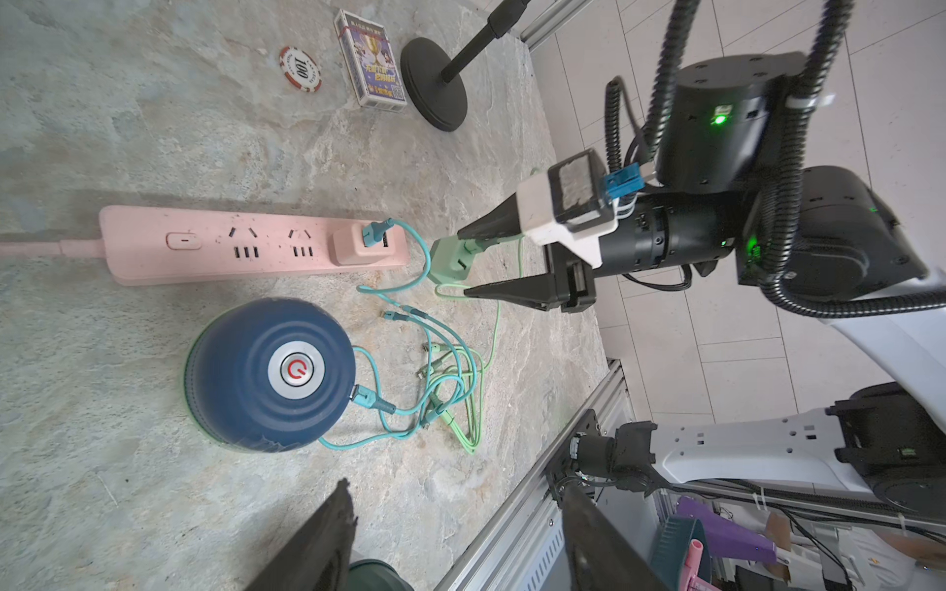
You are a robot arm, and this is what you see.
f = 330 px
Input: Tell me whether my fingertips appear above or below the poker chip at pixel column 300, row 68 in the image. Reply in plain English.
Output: The fingertips appear below the poker chip at pixel column 300, row 68 in the image.
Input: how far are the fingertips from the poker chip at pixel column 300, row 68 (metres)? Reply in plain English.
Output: Approximately 0.393 metres.
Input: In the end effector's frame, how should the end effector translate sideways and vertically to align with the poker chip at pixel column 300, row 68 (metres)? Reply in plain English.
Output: You'd move 0.157 metres to the left and 0.141 metres up.
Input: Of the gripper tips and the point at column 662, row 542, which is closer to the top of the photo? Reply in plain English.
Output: The gripper tips are nearer the top of the photo than the point at column 662, row 542.
